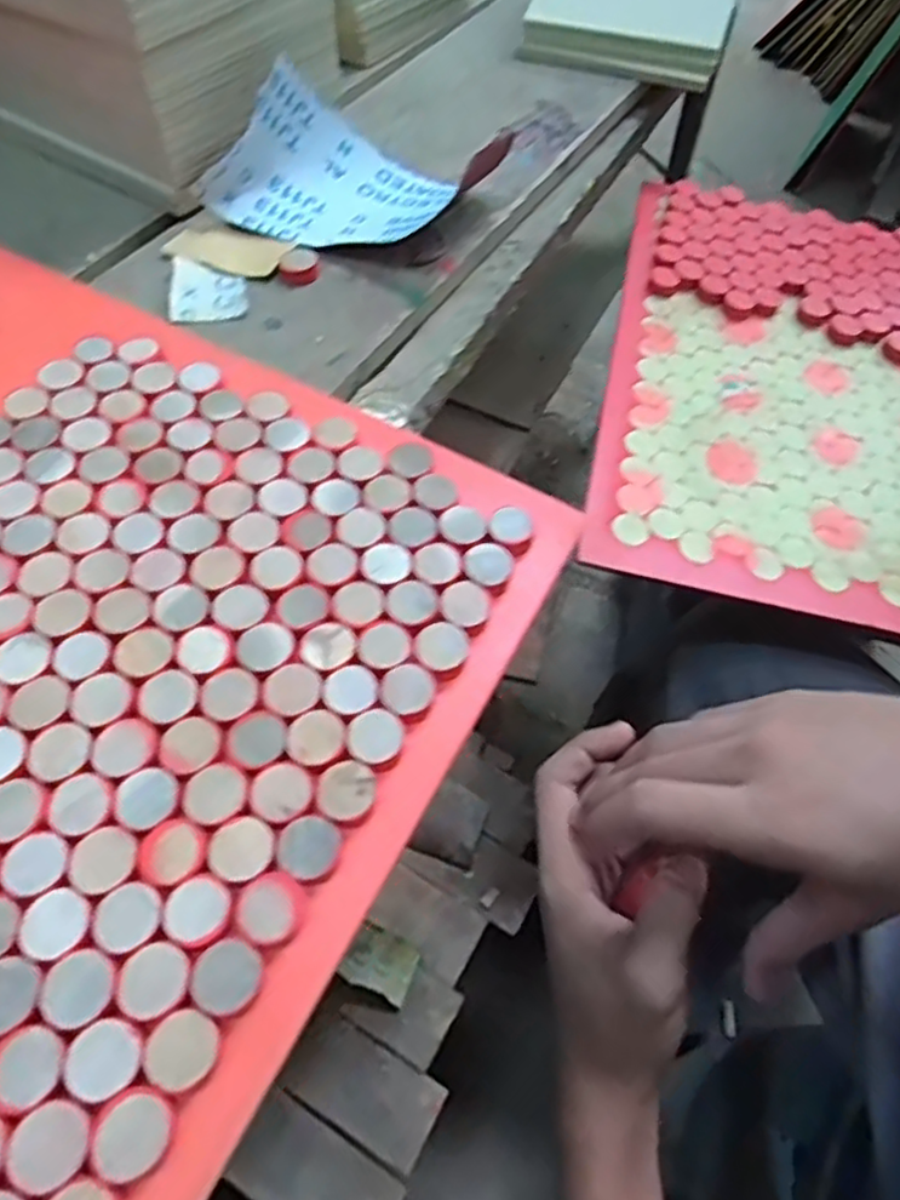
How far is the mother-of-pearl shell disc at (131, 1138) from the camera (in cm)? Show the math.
Edge pixels: (131, 1090), (131, 1185)
Real size ≈ 2.9 cm
Size in the image = 1185 - 1090 = 95 px
Focal length ≈ 790 px
Depth = focal length × real size / size in the image = 790 × 2.9 / 95 = 24.1 cm
